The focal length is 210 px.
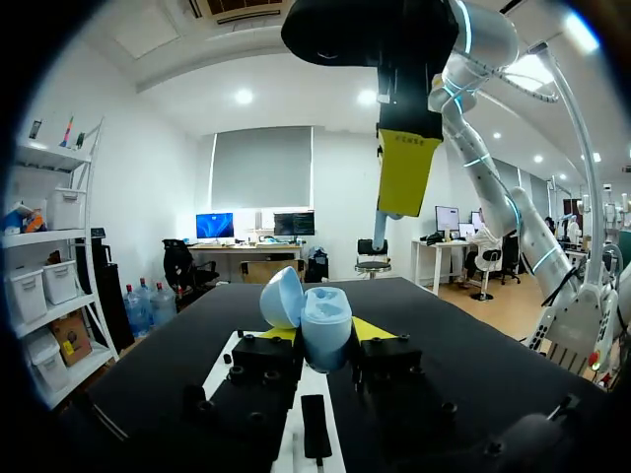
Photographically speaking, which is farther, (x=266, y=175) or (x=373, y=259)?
(x=266, y=175)

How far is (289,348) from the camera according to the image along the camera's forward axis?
0.08 metres

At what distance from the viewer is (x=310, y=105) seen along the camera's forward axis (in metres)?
2.19

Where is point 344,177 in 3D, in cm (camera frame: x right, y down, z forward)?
(26.8, -88.0, 282.5)

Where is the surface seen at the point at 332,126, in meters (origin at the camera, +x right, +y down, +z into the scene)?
(0.108, -1.694, 2.765)

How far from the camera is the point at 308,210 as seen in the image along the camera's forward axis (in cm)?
279.6

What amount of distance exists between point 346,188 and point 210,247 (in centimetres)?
193.9

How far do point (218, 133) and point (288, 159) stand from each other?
1285 millimetres

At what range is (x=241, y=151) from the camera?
2.70m

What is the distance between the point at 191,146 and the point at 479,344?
3.54 meters

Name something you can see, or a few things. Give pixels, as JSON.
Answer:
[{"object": "open case", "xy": [323, 317]}]

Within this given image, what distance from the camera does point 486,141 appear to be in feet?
7.82

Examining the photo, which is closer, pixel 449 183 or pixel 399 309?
pixel 399 309

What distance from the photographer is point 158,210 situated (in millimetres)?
1882

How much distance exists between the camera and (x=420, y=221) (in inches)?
108.78

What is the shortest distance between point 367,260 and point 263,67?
2.30 metres

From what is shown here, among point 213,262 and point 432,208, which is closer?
point 213,262

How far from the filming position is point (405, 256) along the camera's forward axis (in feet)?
9.12
